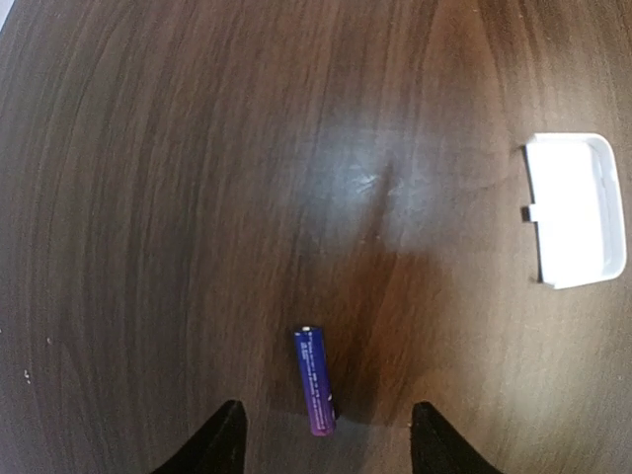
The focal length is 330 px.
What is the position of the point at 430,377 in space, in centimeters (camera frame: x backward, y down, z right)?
(-11.6, 5.0, 4.0)

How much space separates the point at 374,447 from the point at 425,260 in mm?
80

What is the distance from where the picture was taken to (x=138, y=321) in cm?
13.9

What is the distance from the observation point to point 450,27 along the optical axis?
0.367ft

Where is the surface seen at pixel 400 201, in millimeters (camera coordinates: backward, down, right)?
(-117, -16, 27)

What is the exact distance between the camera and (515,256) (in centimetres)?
11.0

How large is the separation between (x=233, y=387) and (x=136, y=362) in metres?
0.055

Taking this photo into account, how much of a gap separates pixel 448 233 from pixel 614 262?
0.242 feet

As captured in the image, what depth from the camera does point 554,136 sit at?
102 millimetres

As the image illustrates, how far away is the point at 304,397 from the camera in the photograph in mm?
122

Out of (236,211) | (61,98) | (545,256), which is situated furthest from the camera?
(61,98)

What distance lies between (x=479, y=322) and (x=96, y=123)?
0.209m

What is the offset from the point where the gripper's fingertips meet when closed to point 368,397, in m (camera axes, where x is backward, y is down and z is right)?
(-0.027, 0.006, 0.016)

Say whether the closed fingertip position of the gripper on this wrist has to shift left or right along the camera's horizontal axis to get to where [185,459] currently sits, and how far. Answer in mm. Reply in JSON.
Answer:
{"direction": "left", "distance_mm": 32}

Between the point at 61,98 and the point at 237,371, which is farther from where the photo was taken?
the point at 61,98

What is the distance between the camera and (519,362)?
11.0 cm

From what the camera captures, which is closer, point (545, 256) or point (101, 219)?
point (545, 256)

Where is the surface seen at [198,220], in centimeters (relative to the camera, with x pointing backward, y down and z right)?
(-13.2, -1.1, -5.2)

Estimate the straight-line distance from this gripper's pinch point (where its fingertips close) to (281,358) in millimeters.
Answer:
38

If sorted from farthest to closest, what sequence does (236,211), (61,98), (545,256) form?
(61,98), (236,211), (545,256)

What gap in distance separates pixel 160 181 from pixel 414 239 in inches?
4.37

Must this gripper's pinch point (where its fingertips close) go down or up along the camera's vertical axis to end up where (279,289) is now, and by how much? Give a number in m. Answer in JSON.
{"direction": "up", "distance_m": 0.037}

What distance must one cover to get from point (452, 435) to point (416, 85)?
0.390ft

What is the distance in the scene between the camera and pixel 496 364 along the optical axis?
11.1 centimetres

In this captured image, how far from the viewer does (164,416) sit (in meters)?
0.138

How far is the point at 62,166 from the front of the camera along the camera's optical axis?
0.491 feet
